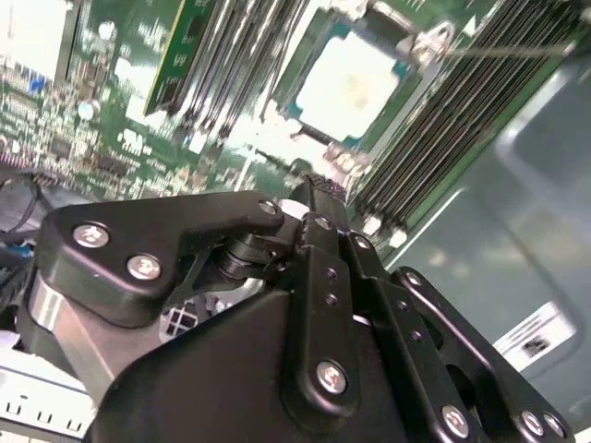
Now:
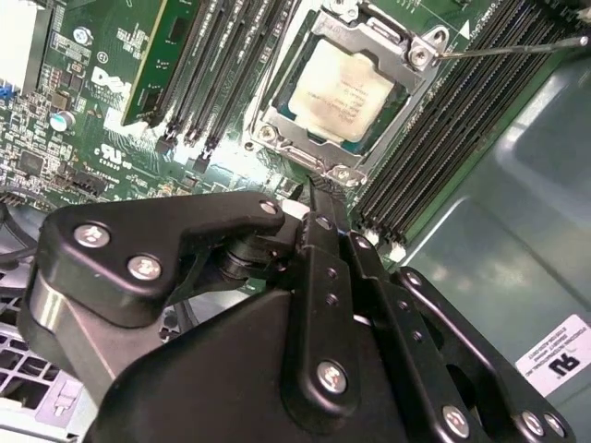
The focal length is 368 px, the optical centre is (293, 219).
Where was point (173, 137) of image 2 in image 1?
[189, 125]
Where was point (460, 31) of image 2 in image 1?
[464, 28]
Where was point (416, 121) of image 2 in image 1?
[420, 113]
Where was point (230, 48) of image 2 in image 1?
[242, 44]
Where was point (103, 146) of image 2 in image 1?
[126, 132]
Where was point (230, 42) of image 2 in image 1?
[242, 39]
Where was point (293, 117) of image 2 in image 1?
[300, 111]
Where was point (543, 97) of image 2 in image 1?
[546, 91]
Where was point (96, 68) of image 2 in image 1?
[119, 60]
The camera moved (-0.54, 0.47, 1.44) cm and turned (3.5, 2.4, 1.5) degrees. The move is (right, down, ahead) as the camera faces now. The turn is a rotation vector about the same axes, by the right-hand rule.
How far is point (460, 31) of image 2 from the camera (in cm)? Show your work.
Same point in image 1: (464, 28)
Lens distortion: small
With the camera's turn undone = (464, 28) rotated by (-3.5, -2.4, -1.5) degrees = (436, 55)
Parallax in x = 436 − 460 = -24 px
Pixels from centre = 436 − 293 = 143 px
Depth = (focal length × move right − pixels from centre × move ahead) / parallax = (368 × (-0.54) − 143 × 1.44) / (-24) = (-198.72 − 205.92) / (-24) = -404.64 / (-24) = 16.9 cm
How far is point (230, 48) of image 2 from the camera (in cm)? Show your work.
Same point in image 1: (242, 44)
Lens distortion: small
With the camera's turn undone = (242, 44) rotated by (-3.5, -2.4, -1.5) degrees = (224, 71)
Parallax in y = 71 − 48 = 23 px
Pixels from centre = 71 − 219 = -148 px
Depth = (focal length × move down − pixels from centre × move ahead) / parallax = (368 × 0.47 − (-148) × 1.44) / 23 = (172.96 − (-213.12)) / 23 = 386.08 / 23 = 16.8 cm
